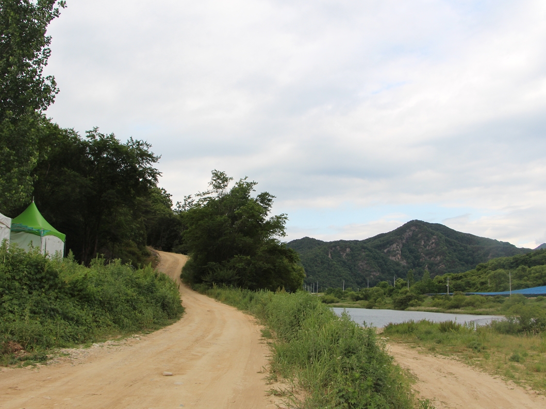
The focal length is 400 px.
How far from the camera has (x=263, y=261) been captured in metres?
41.0

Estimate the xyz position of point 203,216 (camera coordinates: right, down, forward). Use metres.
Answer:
(-7.14, 1.26, 41.41)

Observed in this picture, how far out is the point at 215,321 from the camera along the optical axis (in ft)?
57.8

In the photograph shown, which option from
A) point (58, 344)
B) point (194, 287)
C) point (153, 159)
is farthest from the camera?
point (194, 287)

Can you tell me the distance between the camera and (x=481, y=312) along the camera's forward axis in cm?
4539

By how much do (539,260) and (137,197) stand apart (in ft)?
170

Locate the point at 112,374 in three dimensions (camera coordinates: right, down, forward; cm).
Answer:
(-287, 304, 712)

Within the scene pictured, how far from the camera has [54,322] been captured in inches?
375

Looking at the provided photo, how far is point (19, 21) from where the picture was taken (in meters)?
19.1

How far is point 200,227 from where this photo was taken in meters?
40.4

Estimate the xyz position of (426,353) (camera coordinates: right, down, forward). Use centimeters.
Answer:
(678, 658, 1779)

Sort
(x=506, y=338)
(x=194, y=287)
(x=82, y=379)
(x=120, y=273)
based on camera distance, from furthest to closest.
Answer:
1. (x=194, y=287)
2. (x=506, y=338)
3. (x=120, y=273)
4. (x=82, y=379)

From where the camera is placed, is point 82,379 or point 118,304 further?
point 118,304

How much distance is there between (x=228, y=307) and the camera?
86.3ft

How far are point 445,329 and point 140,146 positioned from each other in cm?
2513

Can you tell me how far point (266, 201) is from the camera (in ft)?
149

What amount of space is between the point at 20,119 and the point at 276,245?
89.6ft

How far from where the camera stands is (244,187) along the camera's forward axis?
4331 centimetres

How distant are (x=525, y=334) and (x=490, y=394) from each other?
38.0 feet

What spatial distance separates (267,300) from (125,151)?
17.2m

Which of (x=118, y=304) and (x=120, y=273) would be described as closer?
(x=118, y=304)

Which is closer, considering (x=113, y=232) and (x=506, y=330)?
(x=506, y=330)

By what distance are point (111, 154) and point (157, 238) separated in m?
44.4
